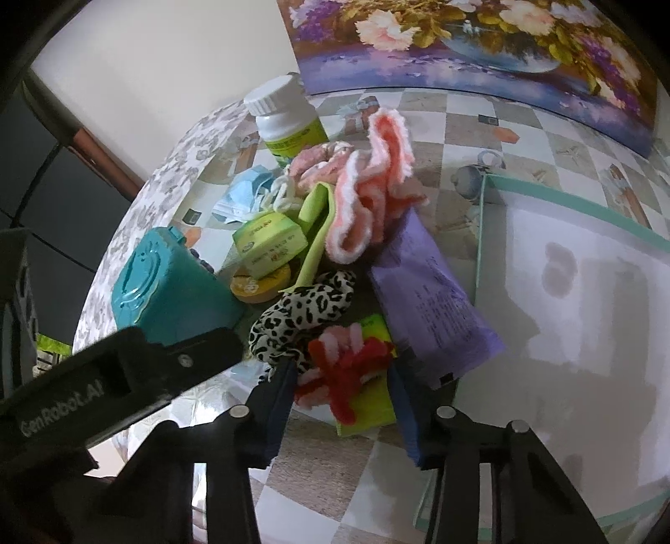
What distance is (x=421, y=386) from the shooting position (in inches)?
3.60

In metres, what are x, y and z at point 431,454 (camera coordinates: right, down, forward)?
(0.027, 0.048, 0.062)

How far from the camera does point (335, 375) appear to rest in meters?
0.126

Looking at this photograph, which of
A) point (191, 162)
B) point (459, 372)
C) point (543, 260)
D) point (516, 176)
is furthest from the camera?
point (191, 162)

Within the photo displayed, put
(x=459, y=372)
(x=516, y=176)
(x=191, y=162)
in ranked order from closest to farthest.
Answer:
(x=459, y=372) < (x=516, y=176) < (x=191, y=162)

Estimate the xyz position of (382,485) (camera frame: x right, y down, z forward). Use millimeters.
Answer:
(27, 120, 128)

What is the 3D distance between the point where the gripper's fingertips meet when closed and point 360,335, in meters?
0.019

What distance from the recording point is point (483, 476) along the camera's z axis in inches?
4.33

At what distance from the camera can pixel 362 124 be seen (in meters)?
0.259

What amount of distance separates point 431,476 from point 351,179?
179 mm

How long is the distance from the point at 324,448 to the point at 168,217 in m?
0.377

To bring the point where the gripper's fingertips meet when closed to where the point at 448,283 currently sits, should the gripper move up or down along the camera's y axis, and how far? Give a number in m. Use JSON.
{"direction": "up", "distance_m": 0.042}

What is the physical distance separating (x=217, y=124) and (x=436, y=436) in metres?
0.619

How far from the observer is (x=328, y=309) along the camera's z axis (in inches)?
5.22

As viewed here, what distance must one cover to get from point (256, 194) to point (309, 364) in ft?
0.524

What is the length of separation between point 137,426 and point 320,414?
0.776 feet

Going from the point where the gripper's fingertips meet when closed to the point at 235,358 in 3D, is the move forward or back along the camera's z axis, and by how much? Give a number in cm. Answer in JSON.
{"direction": "back", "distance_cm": 2.3}

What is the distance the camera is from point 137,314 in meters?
0.124

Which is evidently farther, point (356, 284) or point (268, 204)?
point (268, 204)

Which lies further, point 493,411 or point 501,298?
point 501,298

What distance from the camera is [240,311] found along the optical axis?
199 millimetres

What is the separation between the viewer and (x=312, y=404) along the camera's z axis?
133mm

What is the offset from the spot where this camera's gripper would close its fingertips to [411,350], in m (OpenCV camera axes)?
(0.037, -0.007, 0.002)

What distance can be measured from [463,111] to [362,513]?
0.398m

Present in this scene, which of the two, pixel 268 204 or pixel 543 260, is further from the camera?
pixel 268 204

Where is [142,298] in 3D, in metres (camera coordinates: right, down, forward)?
(-0.124, 0.002, 0.127)

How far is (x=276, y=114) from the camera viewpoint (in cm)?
17.6
